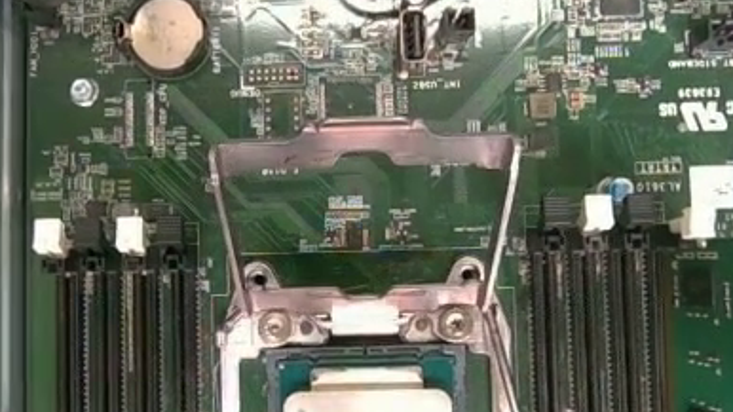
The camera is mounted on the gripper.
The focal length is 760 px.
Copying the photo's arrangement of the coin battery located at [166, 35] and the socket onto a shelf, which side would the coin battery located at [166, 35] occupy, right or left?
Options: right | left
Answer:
left
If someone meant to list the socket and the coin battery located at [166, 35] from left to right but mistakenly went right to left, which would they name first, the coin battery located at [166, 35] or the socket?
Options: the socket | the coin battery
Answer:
the socket
